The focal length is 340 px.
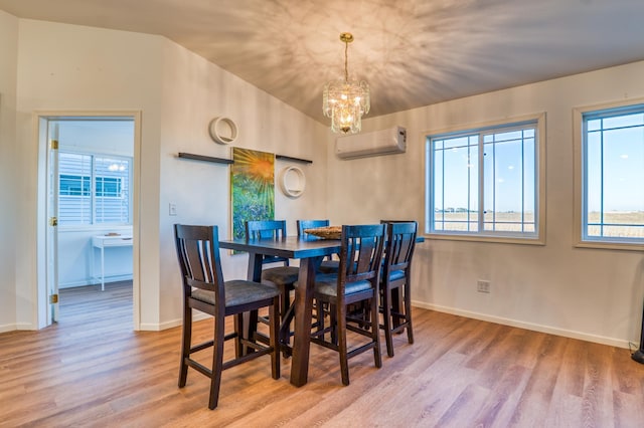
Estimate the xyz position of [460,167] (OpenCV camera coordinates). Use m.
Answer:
(1.54, -0.52, 3.77)

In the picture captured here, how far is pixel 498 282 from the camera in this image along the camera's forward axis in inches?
132

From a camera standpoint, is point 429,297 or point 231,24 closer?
point 231,24

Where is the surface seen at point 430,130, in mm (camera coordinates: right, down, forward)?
(1223, -950, 3840)

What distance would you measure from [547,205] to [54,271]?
466cm

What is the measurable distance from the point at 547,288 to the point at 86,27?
15.6ft

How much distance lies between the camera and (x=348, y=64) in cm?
327

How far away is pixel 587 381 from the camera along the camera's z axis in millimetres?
2188

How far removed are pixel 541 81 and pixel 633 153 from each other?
37.6 inches

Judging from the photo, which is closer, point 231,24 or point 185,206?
point 231,24

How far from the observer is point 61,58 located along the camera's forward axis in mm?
3021

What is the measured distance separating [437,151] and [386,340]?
2.35 metres

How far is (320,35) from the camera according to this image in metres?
2.81

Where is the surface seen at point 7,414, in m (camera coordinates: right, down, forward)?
(-1.67, 1.06, 1.80)

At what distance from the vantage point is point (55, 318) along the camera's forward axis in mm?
3285

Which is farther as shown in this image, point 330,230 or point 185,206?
point 185,206

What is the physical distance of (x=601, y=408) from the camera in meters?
1.88

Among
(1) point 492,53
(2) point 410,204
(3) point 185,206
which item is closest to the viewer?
(1) point 492,53

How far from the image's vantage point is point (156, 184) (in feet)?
10.1

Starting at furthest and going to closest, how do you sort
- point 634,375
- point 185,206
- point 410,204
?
point 410,204, point 185,206, point 634,375

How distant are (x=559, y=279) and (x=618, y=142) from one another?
1270 mm

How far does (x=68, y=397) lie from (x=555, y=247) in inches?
149

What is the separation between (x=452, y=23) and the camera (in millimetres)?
2455
